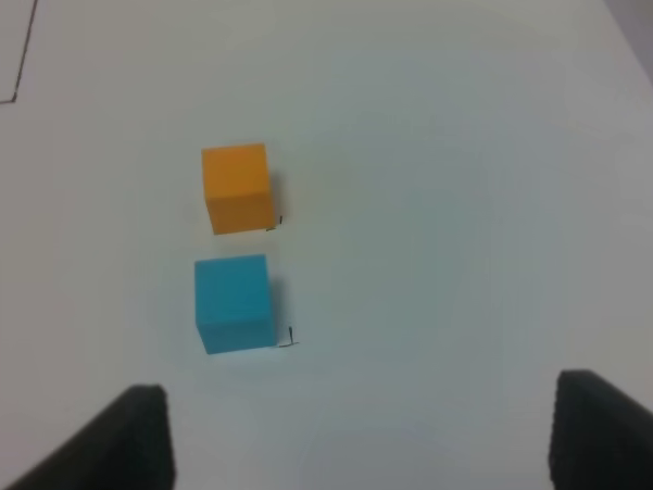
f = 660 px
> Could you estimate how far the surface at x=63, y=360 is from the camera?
I'd estimate 38.5 cm.
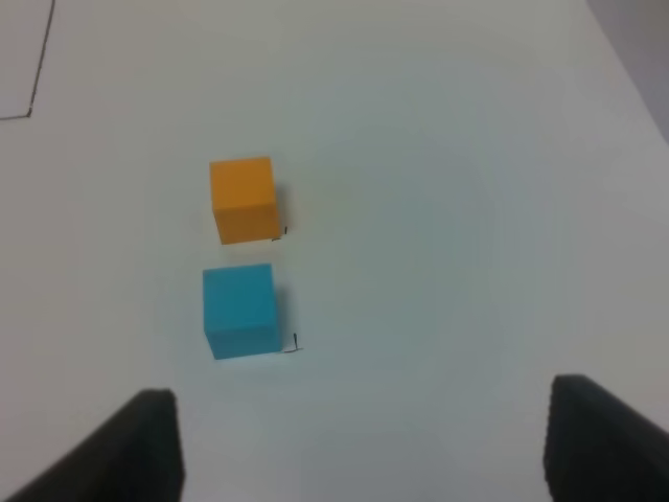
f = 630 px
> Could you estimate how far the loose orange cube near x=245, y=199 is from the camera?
I'd estimate 40.4 cm.
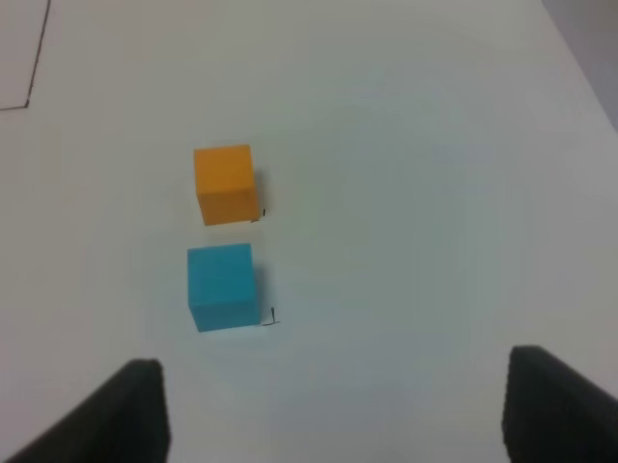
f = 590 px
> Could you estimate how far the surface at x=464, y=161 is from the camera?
I'd estimate 46.9 cm.
